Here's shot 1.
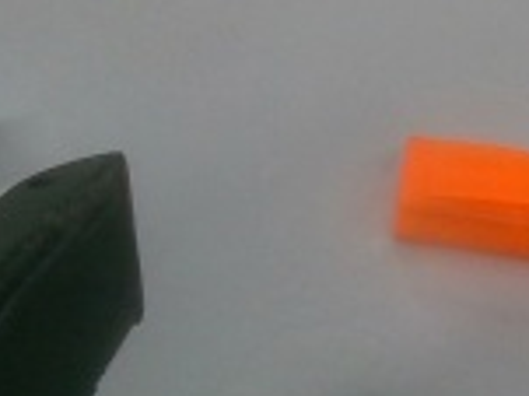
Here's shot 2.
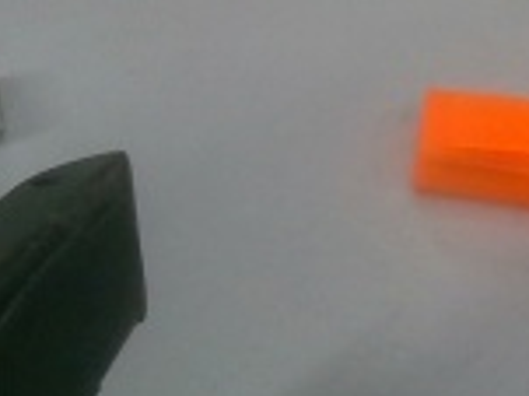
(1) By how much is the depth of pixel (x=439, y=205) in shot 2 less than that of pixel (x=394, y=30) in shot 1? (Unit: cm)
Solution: 5.1cm.
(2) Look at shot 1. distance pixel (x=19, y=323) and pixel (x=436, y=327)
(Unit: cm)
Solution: 10.3cm.
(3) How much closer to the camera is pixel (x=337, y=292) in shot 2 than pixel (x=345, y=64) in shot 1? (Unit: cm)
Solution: 5.4cm.
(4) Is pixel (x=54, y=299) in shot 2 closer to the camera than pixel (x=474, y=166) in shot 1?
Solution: Yes.
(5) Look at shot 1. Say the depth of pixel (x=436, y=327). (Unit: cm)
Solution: 15.6cm.
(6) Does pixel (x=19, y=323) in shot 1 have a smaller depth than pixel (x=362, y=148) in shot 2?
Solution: Yes.
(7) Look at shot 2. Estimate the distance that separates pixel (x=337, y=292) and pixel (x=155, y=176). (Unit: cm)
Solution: 4.9cm.
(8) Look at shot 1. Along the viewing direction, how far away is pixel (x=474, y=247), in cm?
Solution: 16.8cm.
